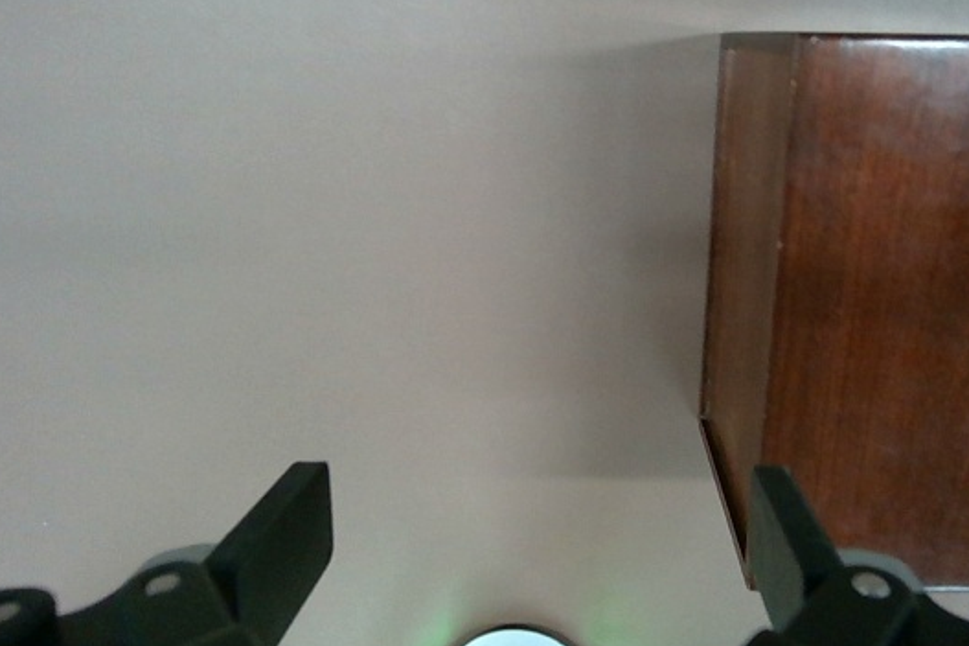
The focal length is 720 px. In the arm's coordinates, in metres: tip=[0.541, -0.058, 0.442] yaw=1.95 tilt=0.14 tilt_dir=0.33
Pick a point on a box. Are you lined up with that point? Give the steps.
Box: pixel (966, 319)
Spot straight below the gripper: (576, 184)
Gap right in the image ≈ 0.226 m
Gap up in the image ≈ -0.046 m
Image right, in the arm's axes = (cos(yaw), sin(yaw)) = (cos(1.95), sin(1.95)) = (-0.370, 0.929)
Image up, in the arm's axes = (-sin(yaw), cos(yaw)) = (-0.929, -0.370)
Move = gap right × image right + gap up × image up = 0.226 × (-0.370, 0.929) + (-0.046) × (-0.929, -0.370) = (-0.041, 0.227) m
New position = tip + move = (0.541, -0.058) + (-0.041, 0.227) = (0.500, 0.169) m
Length of the move = √((-0.041)² + 0.227²) = 0.231 m
Lined up (within 0.02 m)? 0.231 ≥ 0.02, so no
